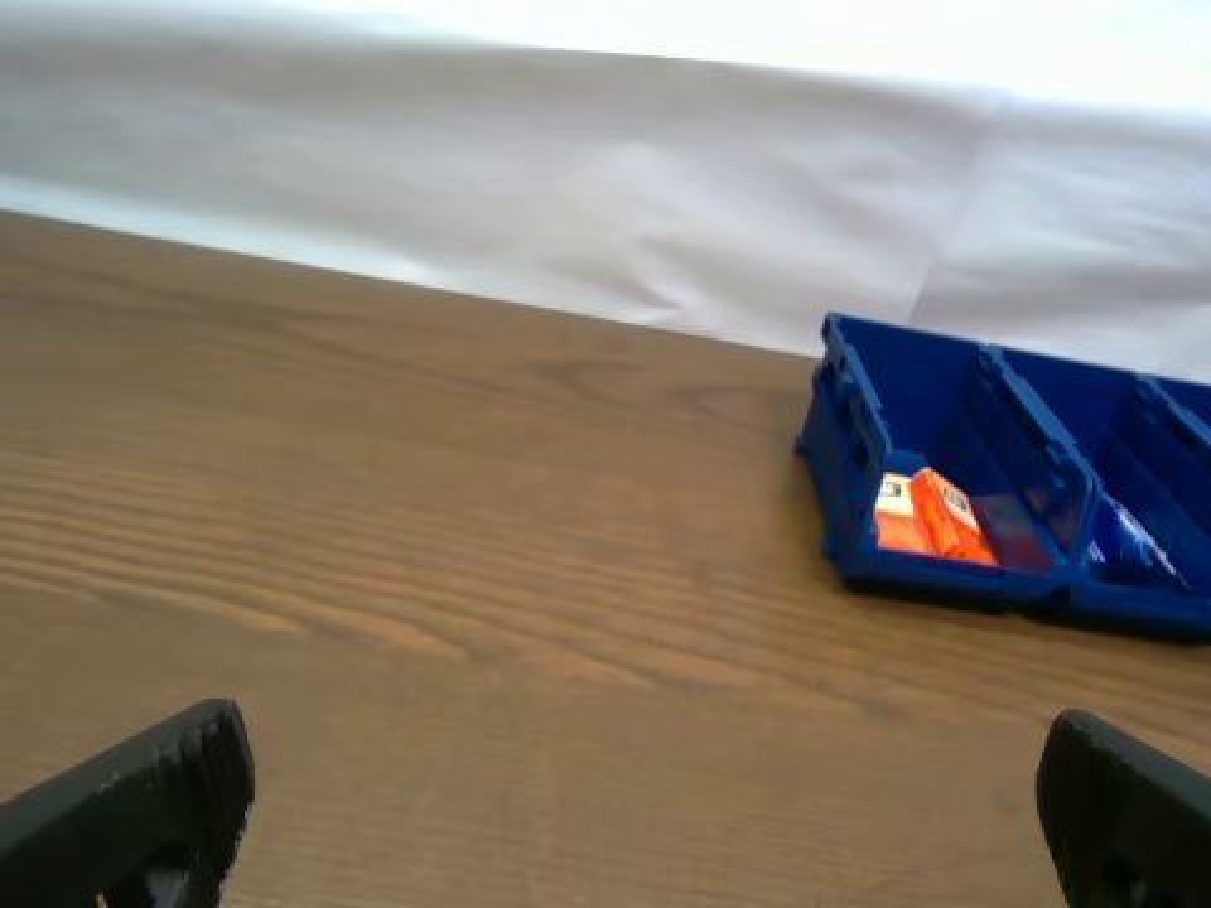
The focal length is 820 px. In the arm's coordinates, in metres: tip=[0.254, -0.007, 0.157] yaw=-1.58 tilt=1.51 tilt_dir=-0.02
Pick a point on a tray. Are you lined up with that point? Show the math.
Tray: at (1025, 430)
Where the gripper would land, going straight down: below the picture
Error right in the picture ≈ 0.201 m
Error up in the picture ≈ 0.312 m
Picture right, in the arm's axes = (cos(yaw), sin(yaw)) = (cos(-1.58), sin(-1.58)) = (-0.009, -1.000)
Picture up, in the arm's axes = (-sin(yaw), cos(yaw)) = (1.000, -0.009)
Move = error right × picture right + error up × picture up = 0.201 × (-0.009, -1.000) + 0.312 × (1.000, -0.009) = (0.310, -0.204) m
New position = tip + move = (0.254, -0.007) + (0.310, -0.204) = (0.564, -0.211) m
Distance to move = √(0.310² + (-0.204)²) = 0.371 m
Lined up (within 0.02 m)? 0.371 ≥ 0.02, so no
